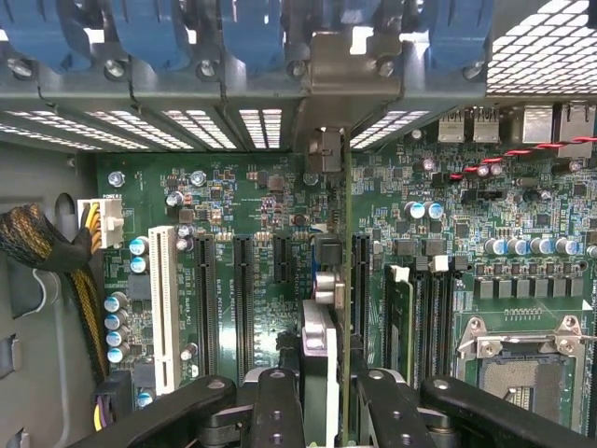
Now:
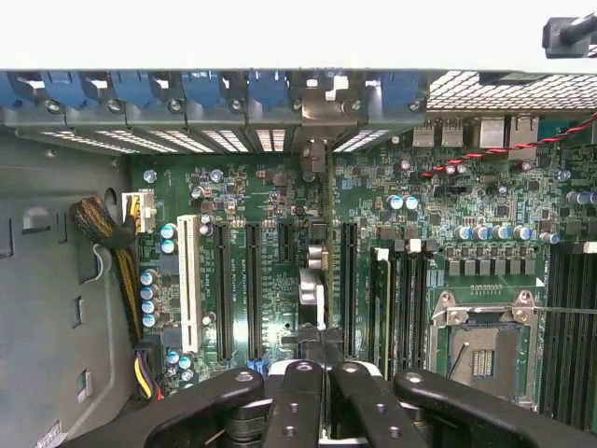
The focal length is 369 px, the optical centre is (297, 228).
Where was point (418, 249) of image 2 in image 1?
[445, 268]
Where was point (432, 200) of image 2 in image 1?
[459, 207]
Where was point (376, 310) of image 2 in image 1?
[393, 340]
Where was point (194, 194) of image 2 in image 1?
[170, 201]
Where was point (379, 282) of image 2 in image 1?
[396, 307]
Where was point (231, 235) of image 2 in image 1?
[217, 250]
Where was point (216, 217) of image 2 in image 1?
[198, 228]
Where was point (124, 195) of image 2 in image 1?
[80, 202]
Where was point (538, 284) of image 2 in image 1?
[585, 307]
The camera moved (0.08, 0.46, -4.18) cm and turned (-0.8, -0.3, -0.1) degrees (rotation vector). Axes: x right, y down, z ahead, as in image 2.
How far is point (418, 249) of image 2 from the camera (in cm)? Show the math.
Same point in image 1: (445, 268)
Lens distortion: small
Corrected for the turn = (445, 268) rotated by (0.8, 0.3, 0.1) degrees = (447, 263)
Disparity in x = 447 - 418 = 29 px
Pixels from centre = 447 - 297 = 150 px
Depth = (focal length * move right - pixels from centre * move ahead) / disparity = (369 * 0.08 - 150 * (-4.18)) / 29 = (29.52 - (-627)) / 29 = 656.52 / 29 = 22.6 cm
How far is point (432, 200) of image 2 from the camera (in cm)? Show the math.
Same point in image 1: (459, 207)
Lens distortion: small
Corrected for the turn = (459, 207) rotated by (0.8, 0.3, 0.1) degrees = (461, 202)
Disparity in x = 461 - 432 = 29 px
Pixels from centre = 461 - 297 = 164 px
Depth = (focal length * move right - pixels from centre * move ahead) / disparity = (369 * 0.08 - 164 * (-4.18)) / 29 = (29.52 - (-685.52)) / 29 = 715.04 / 29 = 24.7 cm
